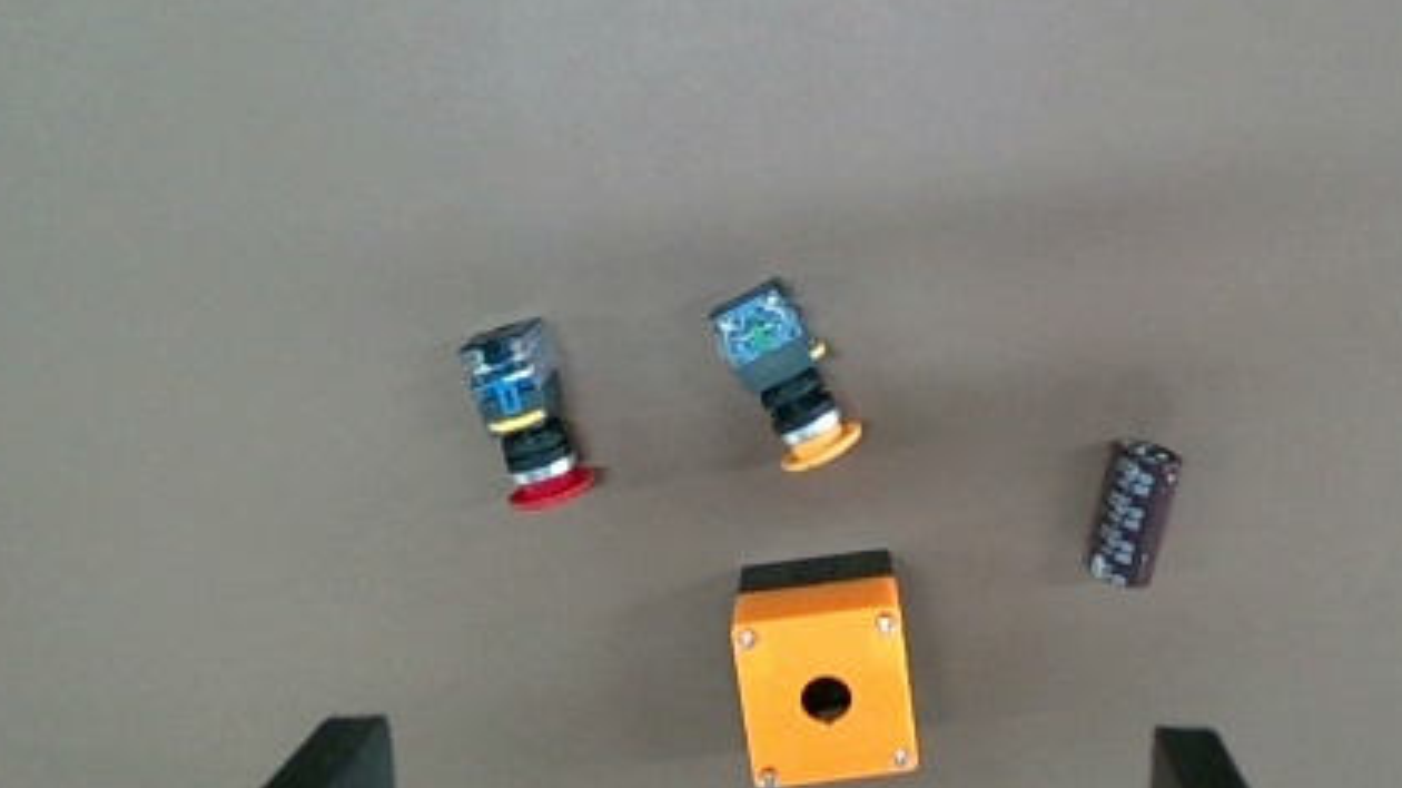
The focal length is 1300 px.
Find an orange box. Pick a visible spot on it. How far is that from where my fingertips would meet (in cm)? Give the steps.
Where the fingertips would meet: at (784, 759), depth ≈ 16.4 cm
Orange box: at (819, 619), depth ≈ 54.4 cm
Forward = object depth - fingertip depth = 54.4 - 16.4 = 38.0 cm
Right of the fingertips ≈ -1.0 cm
Down from the fingertips ≈ 7.9 cm
Total distance = √(forward² + right² + down²) = √(38.0² + (-1.0)² + 7.9²) = 38.8 cm
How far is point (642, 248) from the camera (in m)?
0.568
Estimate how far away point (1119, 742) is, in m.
0.625
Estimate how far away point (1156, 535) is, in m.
0.581
